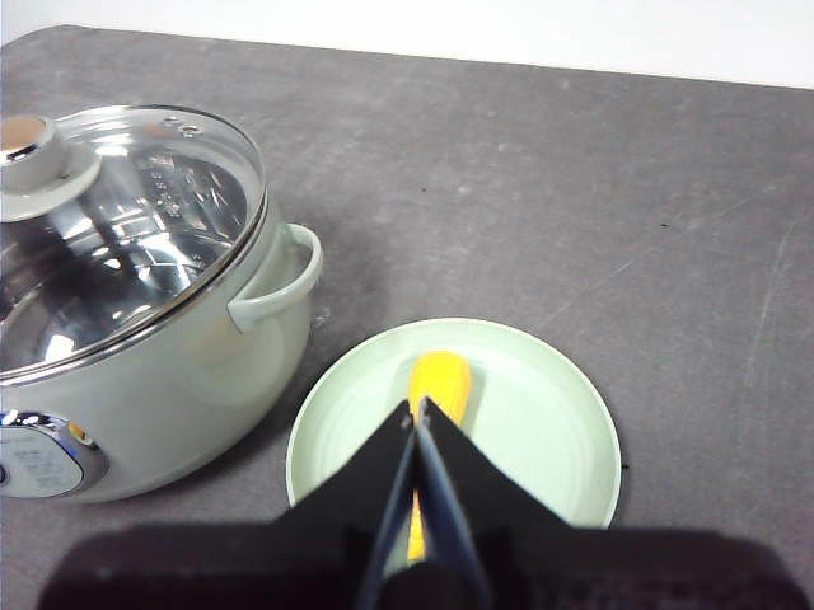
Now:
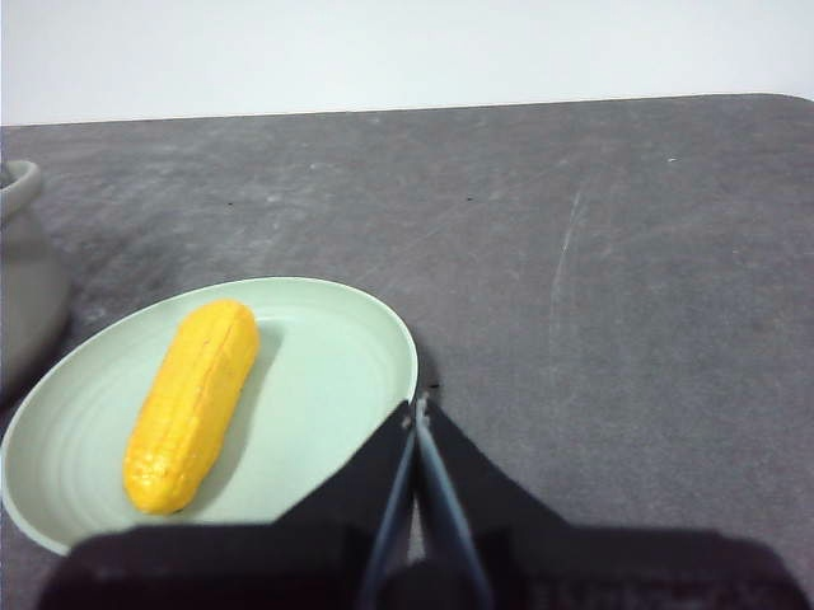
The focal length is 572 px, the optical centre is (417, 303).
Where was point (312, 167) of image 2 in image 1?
[500, 149]
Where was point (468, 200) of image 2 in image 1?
[664, 227]
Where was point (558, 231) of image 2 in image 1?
[759, 292]
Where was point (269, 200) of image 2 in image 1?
[460, 191]
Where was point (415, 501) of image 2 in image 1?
on the gripper
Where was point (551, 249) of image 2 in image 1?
[749, 316]
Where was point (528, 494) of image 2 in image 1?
on the gripper
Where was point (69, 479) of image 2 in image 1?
hidden
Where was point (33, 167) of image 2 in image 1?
[317, 240]
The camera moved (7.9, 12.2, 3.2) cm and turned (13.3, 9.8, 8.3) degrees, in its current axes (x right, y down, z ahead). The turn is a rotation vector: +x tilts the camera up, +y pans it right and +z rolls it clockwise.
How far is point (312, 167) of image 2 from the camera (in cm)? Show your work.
In image 1: (500, 149)
Lens distortion: small
Without the rotation = (500, 149) rotated by (-13.3, -9.8, -8.3) degrees = (388, 283)
Parallax in y = 283 - 167 = 116 px
Pixels from centre = 283 - 303 = -20 px
Depth = (focal length × move down - pixels from centre × move ahead) / parallax = (572 × 12.2 - (-20) × 3.2) / 116 = (6978.4 - (-64)) / 116 = 7042.4 / 116 = 60.7 cm
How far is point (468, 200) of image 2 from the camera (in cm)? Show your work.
In image 1: (664, 227)
Lens distortion: small
Without the rotation = (664, 227) rotated by (-13.3, -9.8, -8.3) degrees = (550, 335)
Parallax in y = 335 - 200 = 135 px
Pixels from centre = 335 - 303 = 32 px
Depth = (focal length × move down - pixels from centre × move ahead) / parallax = (572 × 12.2 - 32 × 3.2) / 135 = (6978.4 - 102.4) / 135 = 6876 / 135 = 50.9 cm
